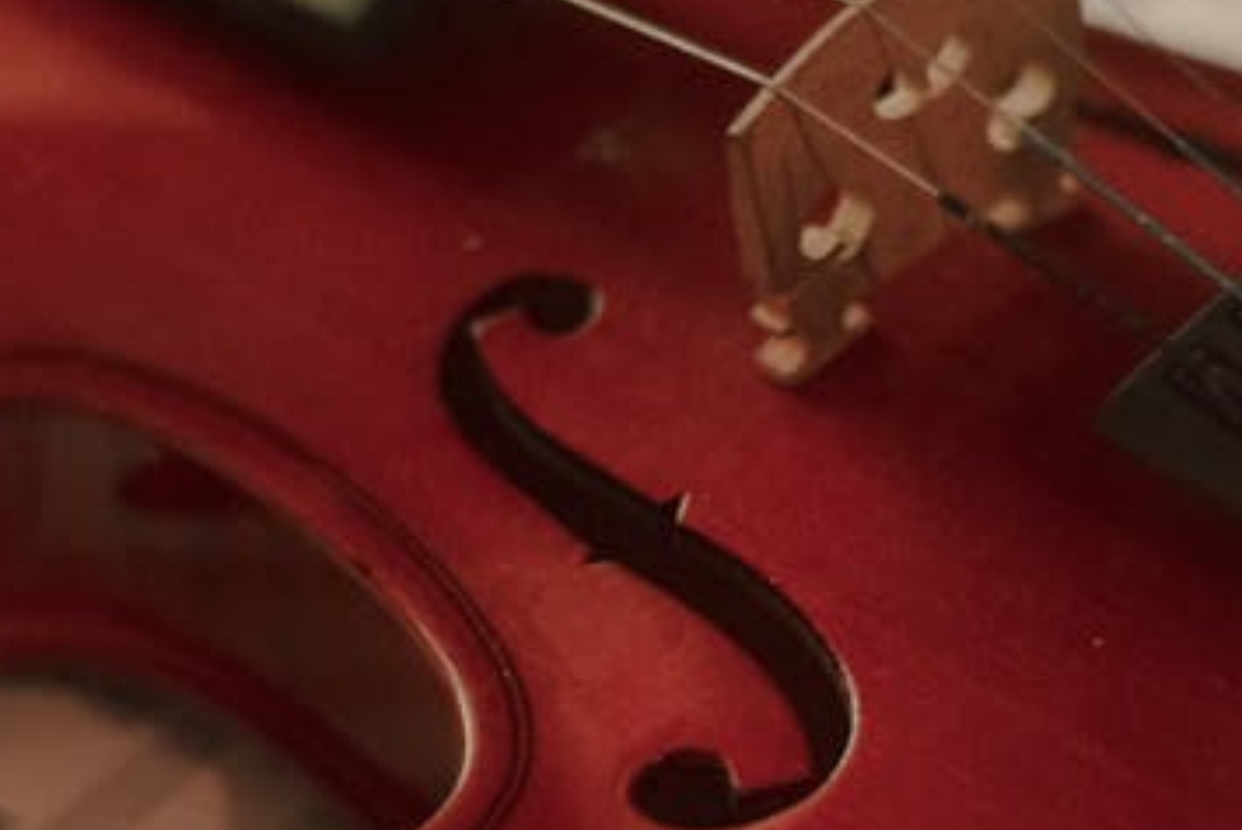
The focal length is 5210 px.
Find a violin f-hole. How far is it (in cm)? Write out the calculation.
Pixel: (652, 562)
Opposite edges: (477, 302), (806, 793)
Span in the image = sqrt((806 - 477)^2 + (793 - 302)^2) = 591 px
Physical span: about 5.6 cm
Distance = focal length * physical span / span in the image = 5210 * 5.6 / 591 = 49.4 cm
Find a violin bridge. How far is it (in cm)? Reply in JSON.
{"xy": [904, 134], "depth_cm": 51.3}
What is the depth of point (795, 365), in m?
0.510
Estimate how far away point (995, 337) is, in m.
0.514
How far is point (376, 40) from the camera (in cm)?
54.1
